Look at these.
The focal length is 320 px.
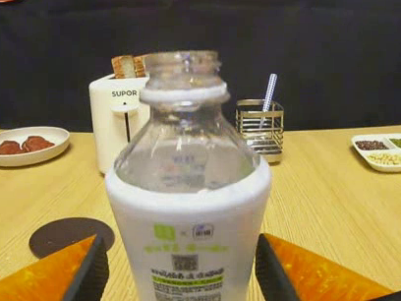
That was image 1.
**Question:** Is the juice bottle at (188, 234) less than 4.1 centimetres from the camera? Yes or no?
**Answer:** no

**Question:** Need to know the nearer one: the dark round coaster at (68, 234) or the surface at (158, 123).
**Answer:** the surface at (158, 123)

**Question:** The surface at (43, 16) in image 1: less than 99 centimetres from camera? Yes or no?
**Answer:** yes

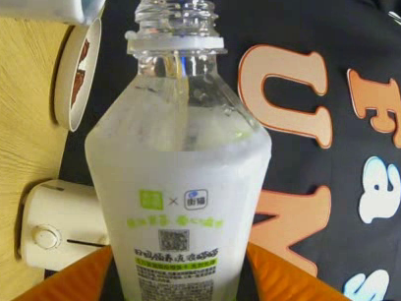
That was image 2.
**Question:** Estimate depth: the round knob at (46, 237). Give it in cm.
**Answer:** about 31.8 centimetres

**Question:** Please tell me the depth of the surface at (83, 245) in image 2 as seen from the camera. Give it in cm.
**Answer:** about 33.3 centimetres

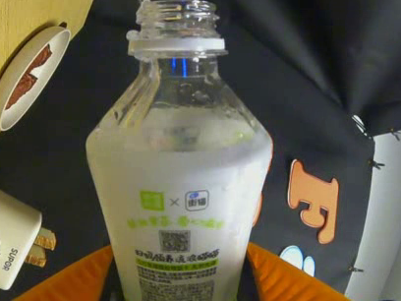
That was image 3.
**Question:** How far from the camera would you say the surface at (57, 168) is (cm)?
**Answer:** about 58.7 centimetres

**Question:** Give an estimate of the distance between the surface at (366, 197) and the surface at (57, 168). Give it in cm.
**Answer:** about 127.5 centimetres

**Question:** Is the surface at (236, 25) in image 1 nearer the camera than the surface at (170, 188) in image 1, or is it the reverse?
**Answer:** the surface at (170, 188) in image 1

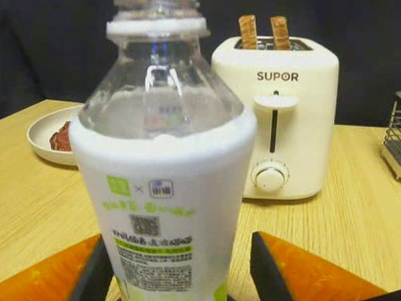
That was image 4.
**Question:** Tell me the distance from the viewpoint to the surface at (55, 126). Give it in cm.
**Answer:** about 46.0 centimetres

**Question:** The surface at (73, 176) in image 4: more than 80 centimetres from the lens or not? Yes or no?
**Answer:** no

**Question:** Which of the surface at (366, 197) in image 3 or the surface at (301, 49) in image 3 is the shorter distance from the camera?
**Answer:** the surface at (301, 49) in image 3

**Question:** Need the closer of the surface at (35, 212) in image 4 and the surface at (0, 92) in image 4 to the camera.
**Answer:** the surface at (35, 212) in image 4

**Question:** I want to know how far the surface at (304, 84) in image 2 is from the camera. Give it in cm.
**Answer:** about 81.5 centimetres

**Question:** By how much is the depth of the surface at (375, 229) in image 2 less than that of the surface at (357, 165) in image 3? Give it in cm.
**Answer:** 45.6 centimetres

